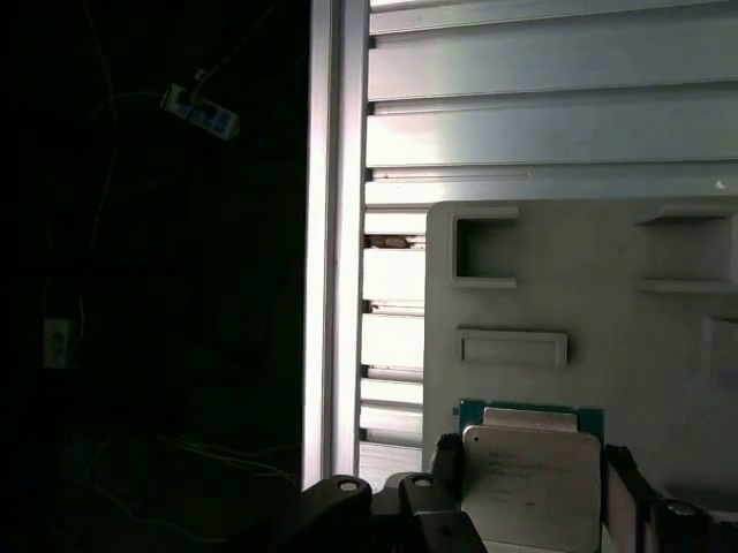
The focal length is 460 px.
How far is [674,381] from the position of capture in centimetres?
23.3

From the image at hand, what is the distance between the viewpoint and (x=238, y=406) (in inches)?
47.28

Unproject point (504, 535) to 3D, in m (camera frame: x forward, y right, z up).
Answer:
(0.147, 0.045, -0.081)

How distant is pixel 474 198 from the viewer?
0.260m

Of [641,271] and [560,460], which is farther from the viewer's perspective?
[641,271]

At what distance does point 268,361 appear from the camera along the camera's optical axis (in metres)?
1.173

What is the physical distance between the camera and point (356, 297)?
279mm

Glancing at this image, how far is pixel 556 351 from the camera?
0.769 ft

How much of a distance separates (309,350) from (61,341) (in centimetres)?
134.1

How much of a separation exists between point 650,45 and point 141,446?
4.701 feet

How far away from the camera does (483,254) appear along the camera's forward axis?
25.5 centimetres

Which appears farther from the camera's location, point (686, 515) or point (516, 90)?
point (516, 90)

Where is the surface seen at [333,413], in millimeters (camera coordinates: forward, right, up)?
(285, -21, -80)

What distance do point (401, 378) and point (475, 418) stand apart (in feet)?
0.388

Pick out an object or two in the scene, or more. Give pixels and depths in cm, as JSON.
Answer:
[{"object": "cpu", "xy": [529, 497], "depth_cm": 14.5}, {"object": "grey tray", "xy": [646, 334], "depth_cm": 23.5}]

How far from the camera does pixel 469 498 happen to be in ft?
0.489

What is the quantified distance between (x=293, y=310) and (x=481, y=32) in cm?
94.9

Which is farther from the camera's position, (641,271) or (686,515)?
(641,271)
